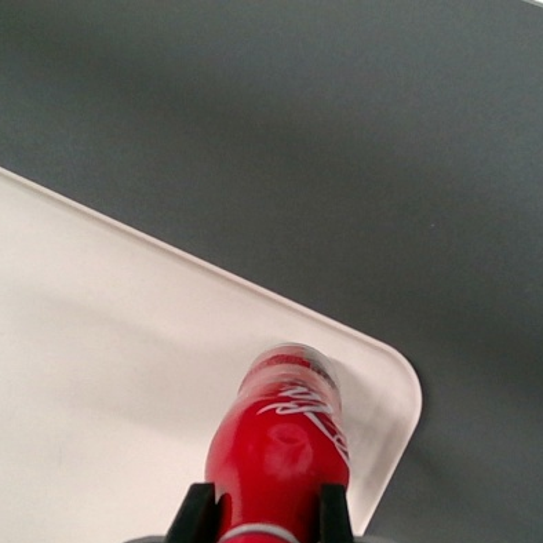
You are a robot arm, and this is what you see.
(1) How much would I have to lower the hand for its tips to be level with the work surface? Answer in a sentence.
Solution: The drop is 15.9 cm.
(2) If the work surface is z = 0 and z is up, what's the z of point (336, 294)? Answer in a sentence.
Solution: It's 0.0 cm up.
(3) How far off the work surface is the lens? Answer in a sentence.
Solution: It's 31.0 cm up.
